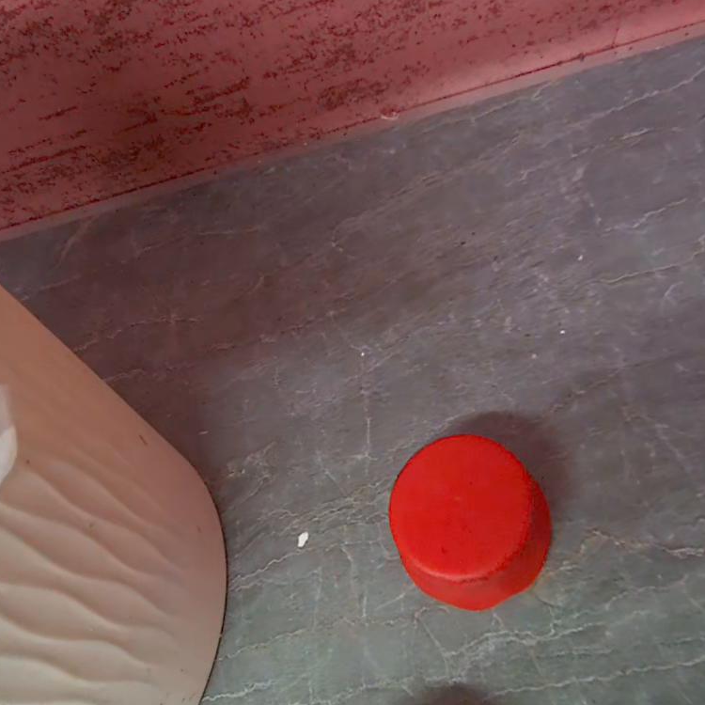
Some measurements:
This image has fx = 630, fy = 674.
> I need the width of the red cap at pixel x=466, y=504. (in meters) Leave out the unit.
0.065
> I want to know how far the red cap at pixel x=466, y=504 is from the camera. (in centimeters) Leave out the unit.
27.4
